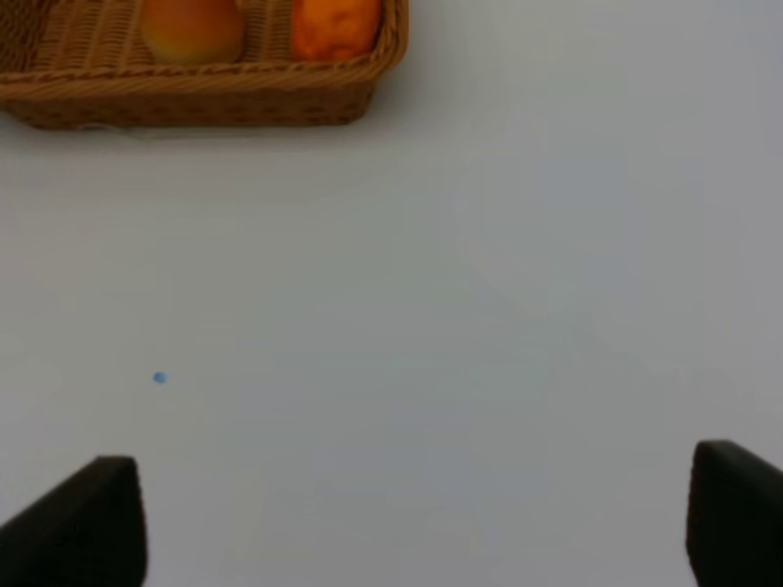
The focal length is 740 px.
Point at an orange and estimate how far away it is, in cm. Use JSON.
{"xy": [333, 26], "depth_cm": 44.3}
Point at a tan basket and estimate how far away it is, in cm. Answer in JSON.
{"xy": [195, 104], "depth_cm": 45.8}
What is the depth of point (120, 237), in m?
0.45
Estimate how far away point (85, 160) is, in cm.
48.7
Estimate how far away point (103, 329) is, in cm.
41.9
